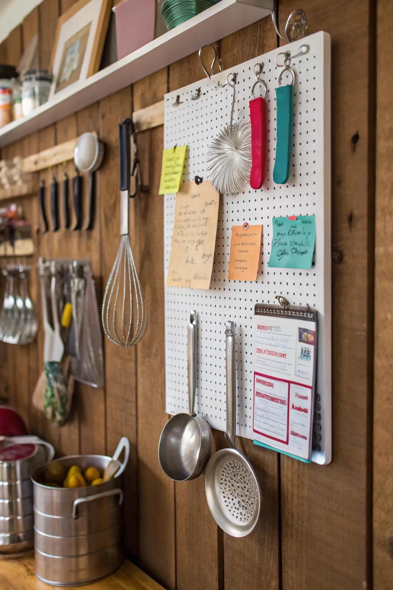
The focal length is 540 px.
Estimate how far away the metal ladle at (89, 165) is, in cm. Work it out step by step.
Edge pixels: (89, 132), (89, 230)
Physical span ≈ 26.5 cm
Apparent span = 230 - 132 = 98 px
Distance from the camera = focal length · physical span / apparent span = 540 · 26.5 / 98 = 146.0 cm
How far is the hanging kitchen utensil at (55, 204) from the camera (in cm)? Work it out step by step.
Edge pixels: (54, 176), (55, 231)
Physical span ≈ 17.2 cm
Apparent span = √((55 - 54)² + (231 - 176)²) = 55 px
Distance from the camera = focal length · physical span / apparent span = 540 · 17.2 / 55 = 168.9 cm
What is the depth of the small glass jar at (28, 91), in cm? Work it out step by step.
Edge pixels: (28, 72), (28, 115)
Physical span ≈ 13.6 cm
Apparent span = 115 - 72 = 43 px
Distance from the camera = focal length · physical span / apparent span = 540 · 13.6 / 43 = 170.8 cm
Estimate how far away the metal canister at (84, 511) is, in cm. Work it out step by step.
Edge pixels: (80, 454), (80, 585)
Physical span ≈ 30.3 cm
Apparent span = 585 - 454 = 131 px
Distance from the camera = focal length · physical span / apparent span = 540 · 30.3 / 131 = 124.9 cm
